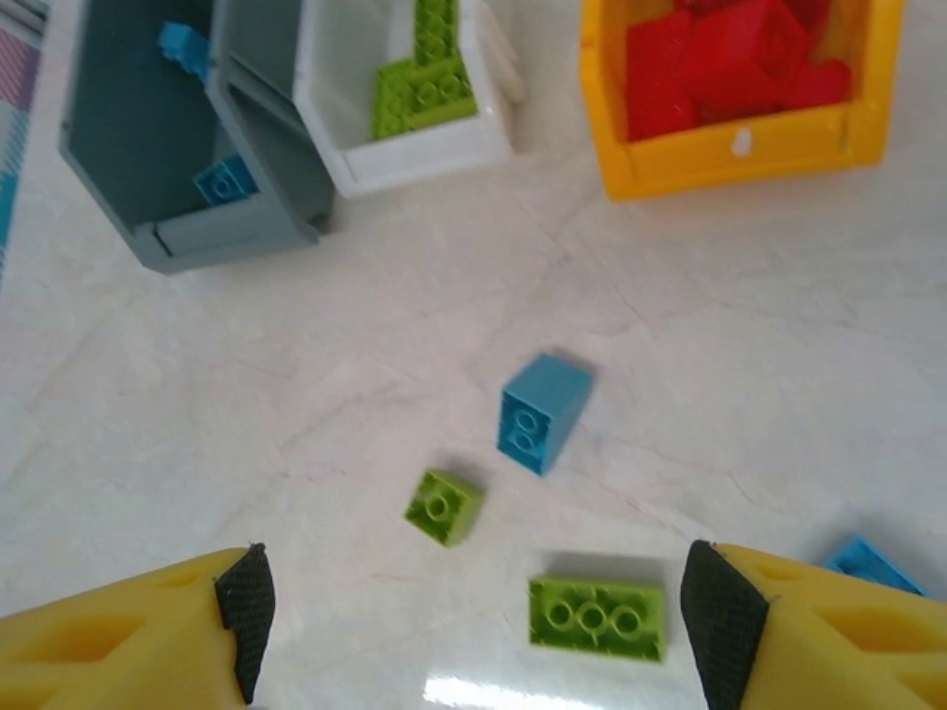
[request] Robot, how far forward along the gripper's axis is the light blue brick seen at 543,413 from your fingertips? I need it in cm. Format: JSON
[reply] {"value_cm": 17.6}
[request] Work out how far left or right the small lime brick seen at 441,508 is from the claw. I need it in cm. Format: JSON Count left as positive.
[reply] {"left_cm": 1.6}
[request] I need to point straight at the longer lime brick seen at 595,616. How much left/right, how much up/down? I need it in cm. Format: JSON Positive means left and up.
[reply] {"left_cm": -6.0, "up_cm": -16.2}
